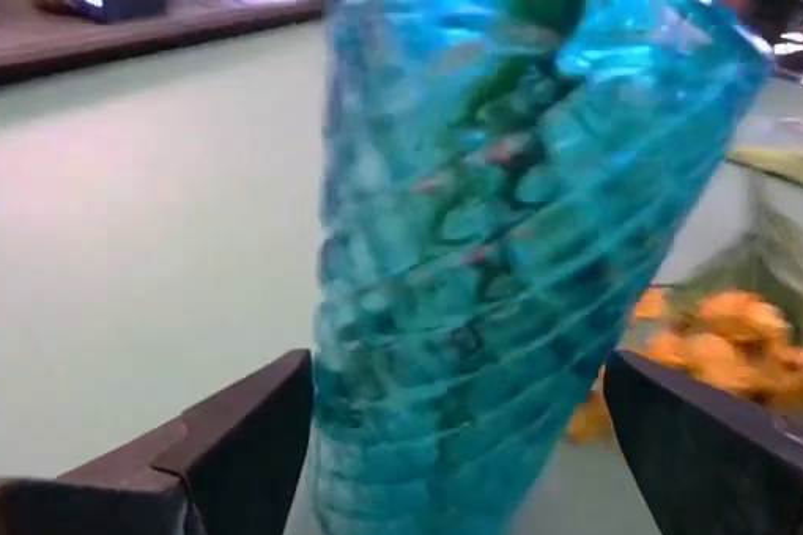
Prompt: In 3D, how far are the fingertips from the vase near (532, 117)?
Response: Approximately 6.2 cm.

